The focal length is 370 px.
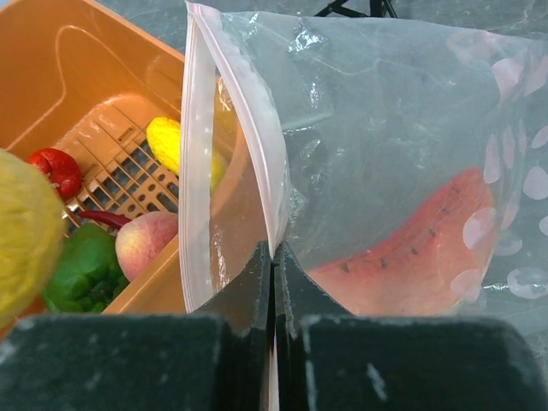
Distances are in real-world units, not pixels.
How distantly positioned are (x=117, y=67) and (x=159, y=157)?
14.8cm

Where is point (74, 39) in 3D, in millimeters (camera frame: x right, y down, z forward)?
(-227, -189, 421)

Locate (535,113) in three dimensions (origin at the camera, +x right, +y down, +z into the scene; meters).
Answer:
(0.236, -0.083, 0.329)

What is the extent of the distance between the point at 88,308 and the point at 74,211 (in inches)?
6.40

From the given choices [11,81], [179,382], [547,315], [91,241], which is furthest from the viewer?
[11,81]

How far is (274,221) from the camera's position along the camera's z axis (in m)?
0.129

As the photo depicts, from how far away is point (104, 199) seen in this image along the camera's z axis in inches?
16.90

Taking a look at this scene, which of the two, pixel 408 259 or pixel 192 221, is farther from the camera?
pixel 408 259

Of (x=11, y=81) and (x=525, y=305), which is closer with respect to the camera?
(x=525, y=305)

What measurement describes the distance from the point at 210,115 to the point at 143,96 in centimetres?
34.5

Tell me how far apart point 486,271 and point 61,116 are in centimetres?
50.7

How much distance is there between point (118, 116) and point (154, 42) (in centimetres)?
23.0

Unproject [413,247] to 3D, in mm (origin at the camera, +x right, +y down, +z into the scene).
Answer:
(97, 30, 257)

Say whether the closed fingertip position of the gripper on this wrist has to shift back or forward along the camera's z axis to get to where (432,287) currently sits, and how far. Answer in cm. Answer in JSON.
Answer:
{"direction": "forward", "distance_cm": 11.4}

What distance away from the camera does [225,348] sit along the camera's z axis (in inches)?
1.45

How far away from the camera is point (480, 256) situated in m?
0.284

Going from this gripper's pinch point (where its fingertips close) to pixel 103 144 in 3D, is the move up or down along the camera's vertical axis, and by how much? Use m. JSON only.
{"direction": "up", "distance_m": 0.094}

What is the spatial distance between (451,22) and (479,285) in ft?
1.012

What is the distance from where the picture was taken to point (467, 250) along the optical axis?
277 millimetres

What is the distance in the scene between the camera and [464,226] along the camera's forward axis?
274 mm

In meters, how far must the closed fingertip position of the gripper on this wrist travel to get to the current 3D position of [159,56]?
0.221

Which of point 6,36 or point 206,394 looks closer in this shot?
point 206,394

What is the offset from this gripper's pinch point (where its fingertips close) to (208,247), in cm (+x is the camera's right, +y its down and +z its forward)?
(-3.1, 0.3, 2.9)

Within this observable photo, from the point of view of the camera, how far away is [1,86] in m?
0.417

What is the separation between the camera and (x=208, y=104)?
172mm

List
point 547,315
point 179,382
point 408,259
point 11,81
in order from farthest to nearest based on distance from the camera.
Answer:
point 11,81 → point 547,315 → point 408,259 → point 179,382

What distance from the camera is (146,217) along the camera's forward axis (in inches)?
12.31
